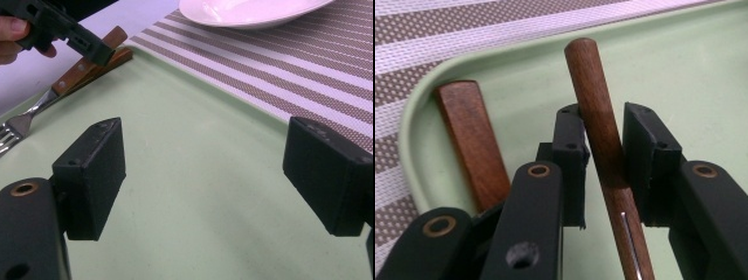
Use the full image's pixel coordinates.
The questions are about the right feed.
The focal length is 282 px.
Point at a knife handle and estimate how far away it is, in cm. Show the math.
Pixel: (467, 130)
Edges: (456, 150), (494, 137)
Apparent size = sqrt((494 - 456)^2 + (150 - 137)^2) = 40 px
Actual size ≈ 1.4 cm
Distance = focal length * actual size / apparent size = 282 * 1.4 / 40 = 9.9 cm
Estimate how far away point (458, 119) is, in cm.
10.2
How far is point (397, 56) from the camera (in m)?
0.11
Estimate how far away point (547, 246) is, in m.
0.05
